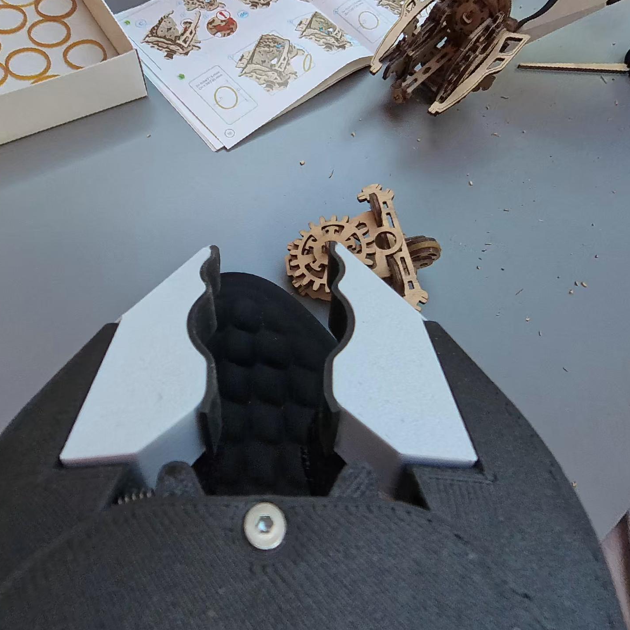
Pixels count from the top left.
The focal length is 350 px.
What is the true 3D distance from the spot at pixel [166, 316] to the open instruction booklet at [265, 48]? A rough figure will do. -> 235 millimetres.
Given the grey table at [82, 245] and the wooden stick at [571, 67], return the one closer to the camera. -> The grey table.
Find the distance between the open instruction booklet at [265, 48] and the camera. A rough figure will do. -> 230 millimetres.
